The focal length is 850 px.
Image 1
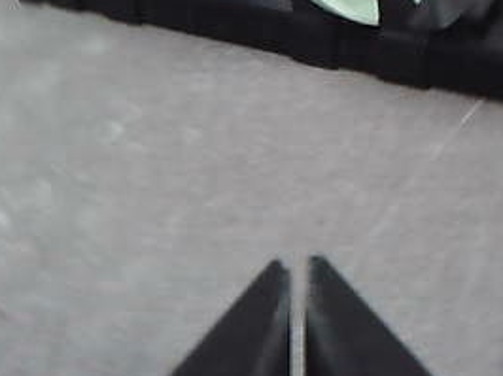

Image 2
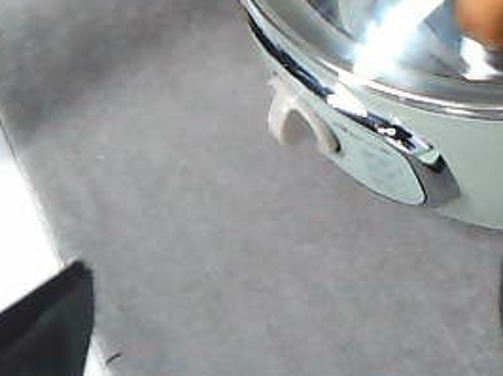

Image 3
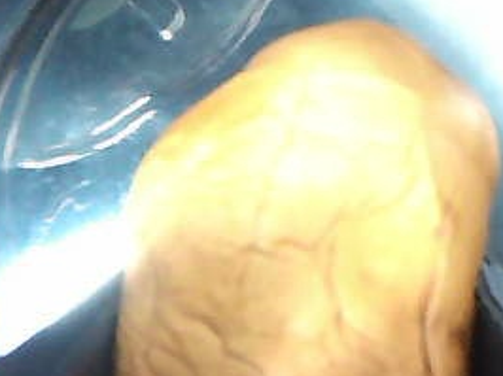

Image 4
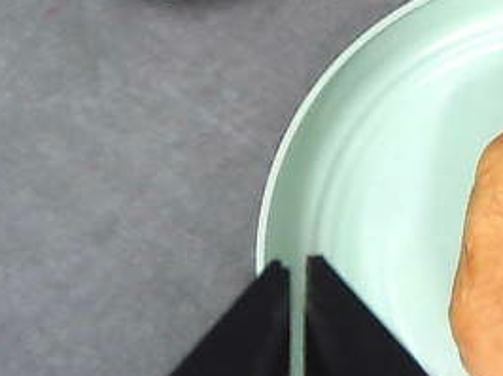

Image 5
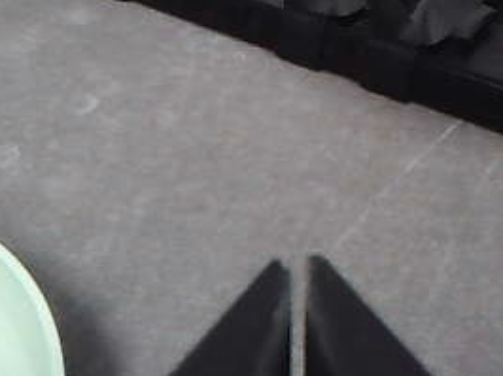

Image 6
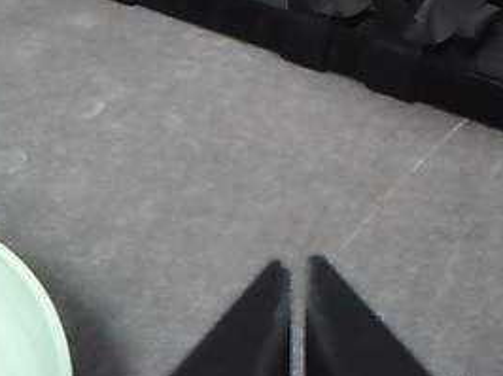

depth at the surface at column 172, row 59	15.7 inches.
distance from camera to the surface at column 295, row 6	15.0 inches.
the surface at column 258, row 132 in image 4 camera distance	13.6 inches.
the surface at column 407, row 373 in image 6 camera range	3.7 inches.
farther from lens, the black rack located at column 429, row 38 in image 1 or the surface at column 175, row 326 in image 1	The black rack located at column 429, row 38 in image 1.
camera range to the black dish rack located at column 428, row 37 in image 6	14.4 inches.
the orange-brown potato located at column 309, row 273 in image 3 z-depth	3.8 inches.
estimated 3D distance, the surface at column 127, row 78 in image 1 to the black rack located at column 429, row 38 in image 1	5.7 inches.
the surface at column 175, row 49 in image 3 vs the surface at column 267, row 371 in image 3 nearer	The surface at column 267, row 371 in image 3.
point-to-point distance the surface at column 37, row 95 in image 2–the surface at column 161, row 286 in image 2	5.8 inches.
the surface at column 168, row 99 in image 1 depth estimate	15.3 inches.
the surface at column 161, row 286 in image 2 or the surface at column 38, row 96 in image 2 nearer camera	The surface at column 161, row 286 in image 2.
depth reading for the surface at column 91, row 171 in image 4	14.5 inches.
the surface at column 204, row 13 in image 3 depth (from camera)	6.5 inches.
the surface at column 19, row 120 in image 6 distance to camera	14.5 inches.
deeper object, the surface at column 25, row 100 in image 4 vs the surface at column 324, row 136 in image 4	The surface at column 25, row 100 in image 4.
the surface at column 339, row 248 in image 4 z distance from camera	12.4 inches.
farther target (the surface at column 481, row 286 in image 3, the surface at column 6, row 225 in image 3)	The surface at column 6, row 225 in image 3.
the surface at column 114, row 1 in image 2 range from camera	19.9 inches.
